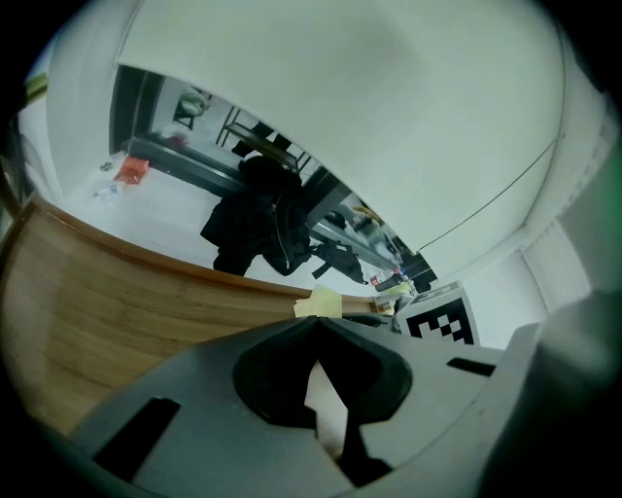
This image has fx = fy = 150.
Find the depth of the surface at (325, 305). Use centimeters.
20.3
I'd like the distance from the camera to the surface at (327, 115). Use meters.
0.305
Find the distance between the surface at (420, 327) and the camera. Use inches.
4.0
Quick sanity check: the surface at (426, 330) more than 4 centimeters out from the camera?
yes
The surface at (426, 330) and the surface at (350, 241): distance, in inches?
37.8
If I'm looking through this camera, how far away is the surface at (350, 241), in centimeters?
103.7
